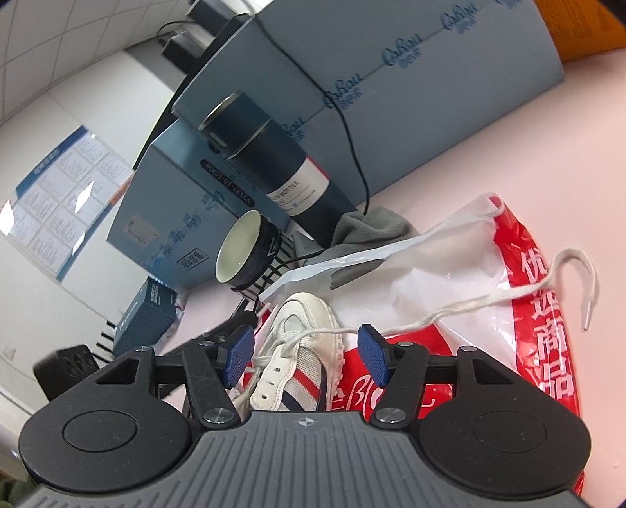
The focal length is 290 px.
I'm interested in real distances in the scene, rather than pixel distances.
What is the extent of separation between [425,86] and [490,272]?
22.9 centimetres

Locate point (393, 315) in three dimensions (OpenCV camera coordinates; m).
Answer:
(0.081, 0.049, 0.247)

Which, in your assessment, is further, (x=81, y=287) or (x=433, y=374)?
(x=81, y=287)

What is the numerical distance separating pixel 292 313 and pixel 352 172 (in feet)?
0.681

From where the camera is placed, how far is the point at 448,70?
0.256 metres

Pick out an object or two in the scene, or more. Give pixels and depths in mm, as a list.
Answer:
- red-and-white plastic bag (520,297): 166 mm
- pink tabletop (509,156): 247 mm
- white sneaker (303,348): 236 mm

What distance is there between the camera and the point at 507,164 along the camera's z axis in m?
0.244

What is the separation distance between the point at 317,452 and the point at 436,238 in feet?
0.757

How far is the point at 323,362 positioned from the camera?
0.236 m

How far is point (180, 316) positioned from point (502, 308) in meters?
0.688

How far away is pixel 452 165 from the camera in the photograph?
312mm

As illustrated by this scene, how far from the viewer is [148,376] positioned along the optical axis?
65 millimetres

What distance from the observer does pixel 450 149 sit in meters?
0.329

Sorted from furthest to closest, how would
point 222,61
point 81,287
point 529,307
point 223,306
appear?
point 81,287 > point 223,306 > point 222,61 > point 529,307

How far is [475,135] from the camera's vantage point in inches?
12.04

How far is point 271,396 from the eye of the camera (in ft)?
0.616

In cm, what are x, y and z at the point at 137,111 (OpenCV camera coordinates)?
(-168.4, -153.3, 234.6)

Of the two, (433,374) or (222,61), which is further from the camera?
(222,61)
